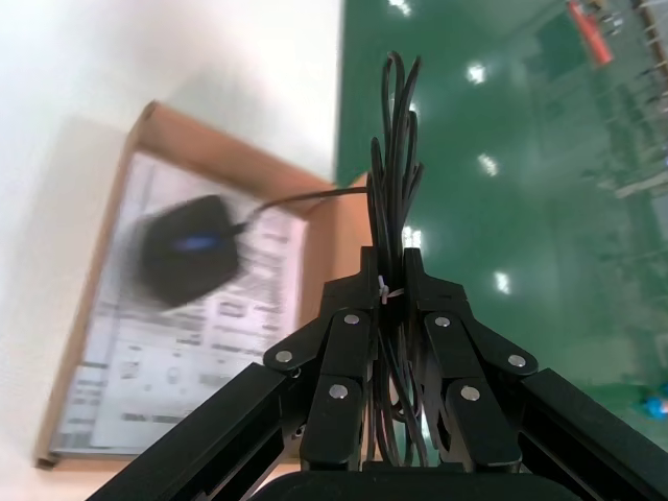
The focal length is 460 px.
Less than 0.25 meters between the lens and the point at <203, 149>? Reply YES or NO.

NO

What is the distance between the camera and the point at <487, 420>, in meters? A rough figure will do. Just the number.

0.08

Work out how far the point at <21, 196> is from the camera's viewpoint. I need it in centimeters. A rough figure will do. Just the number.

31

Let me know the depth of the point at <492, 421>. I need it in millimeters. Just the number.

82

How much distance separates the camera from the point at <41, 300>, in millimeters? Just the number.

302

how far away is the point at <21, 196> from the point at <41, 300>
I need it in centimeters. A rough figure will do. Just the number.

7

